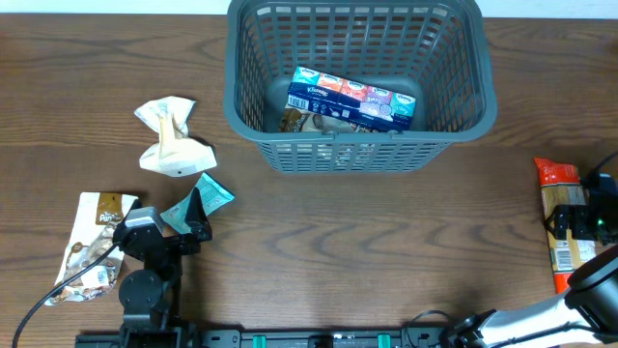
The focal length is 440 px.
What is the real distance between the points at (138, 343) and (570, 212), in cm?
78.1
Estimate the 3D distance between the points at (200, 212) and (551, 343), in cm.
54.8
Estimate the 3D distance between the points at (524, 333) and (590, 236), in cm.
31.6
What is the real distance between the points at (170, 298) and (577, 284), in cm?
51.6
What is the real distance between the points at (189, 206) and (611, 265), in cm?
57.1
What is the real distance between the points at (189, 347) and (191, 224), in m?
0.192
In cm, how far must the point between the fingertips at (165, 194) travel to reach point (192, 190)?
5.2
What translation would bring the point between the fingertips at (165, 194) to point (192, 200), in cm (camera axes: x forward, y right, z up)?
-3.1, 5.4, -0.8
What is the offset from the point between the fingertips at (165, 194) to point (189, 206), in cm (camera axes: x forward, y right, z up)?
-4.0, 5.2, -1.7
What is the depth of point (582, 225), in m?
0.808
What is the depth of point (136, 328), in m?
0.611
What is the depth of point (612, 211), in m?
0.751
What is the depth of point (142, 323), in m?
0.570
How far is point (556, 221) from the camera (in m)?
0.835
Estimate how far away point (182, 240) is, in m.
0.674
